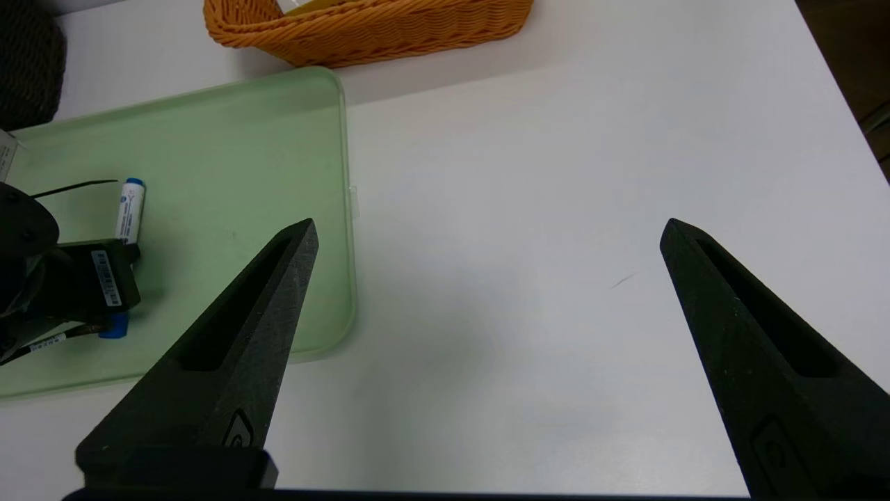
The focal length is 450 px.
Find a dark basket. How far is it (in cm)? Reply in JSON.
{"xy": [32, 40], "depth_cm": 45.2}
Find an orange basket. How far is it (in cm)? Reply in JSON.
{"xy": [359, 32], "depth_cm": 37.2}
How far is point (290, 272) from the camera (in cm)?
10.1
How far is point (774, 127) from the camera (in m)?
0.356
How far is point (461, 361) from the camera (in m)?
0.330
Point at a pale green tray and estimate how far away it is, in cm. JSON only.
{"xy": [233, 148], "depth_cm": 41.9}
